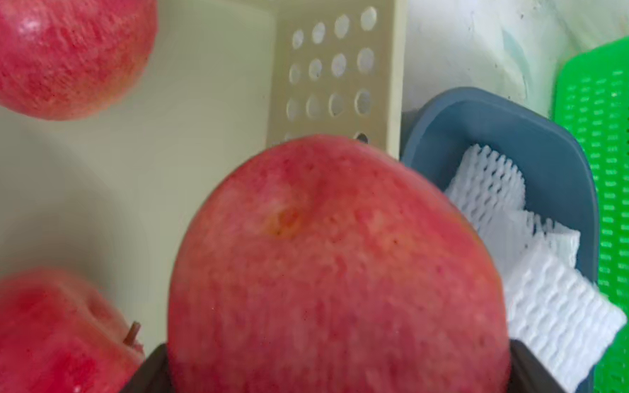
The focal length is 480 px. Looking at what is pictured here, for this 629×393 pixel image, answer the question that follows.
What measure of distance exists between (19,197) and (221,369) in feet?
0.442

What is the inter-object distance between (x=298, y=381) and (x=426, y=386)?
19mm

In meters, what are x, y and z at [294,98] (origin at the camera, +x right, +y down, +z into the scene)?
(-0.008, -0.041, 0.205)

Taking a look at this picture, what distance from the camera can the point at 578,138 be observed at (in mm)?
330

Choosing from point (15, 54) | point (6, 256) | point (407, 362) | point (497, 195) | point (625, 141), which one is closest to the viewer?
point (407, 362)

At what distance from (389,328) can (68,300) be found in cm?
10.8

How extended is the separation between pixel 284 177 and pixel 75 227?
13.3 centimetres

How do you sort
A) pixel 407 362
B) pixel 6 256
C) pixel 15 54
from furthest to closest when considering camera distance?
pixel 6 256 > pixel 15 54 > pixel 407 362

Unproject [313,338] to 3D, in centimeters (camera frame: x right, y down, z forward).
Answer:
(0.0, 1.9, 7.6)

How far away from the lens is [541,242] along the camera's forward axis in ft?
0.690

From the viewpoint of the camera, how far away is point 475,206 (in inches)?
10.49

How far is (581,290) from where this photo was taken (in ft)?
0.672

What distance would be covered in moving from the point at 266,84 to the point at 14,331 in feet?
0.426

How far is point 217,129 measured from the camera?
0.696 feet

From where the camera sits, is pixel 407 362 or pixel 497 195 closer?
pixel 407 362

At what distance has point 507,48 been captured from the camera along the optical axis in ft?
1.089

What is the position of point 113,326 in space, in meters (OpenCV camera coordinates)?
(-0.061, 0.036, 0.161)

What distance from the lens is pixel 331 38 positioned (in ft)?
0.610

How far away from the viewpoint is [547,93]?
363 mm

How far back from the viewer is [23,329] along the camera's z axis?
0.137m

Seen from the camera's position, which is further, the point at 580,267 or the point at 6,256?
the point at 580,267

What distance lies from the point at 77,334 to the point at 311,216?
3.71 inches

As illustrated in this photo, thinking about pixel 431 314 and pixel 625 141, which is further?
pixel 625 141
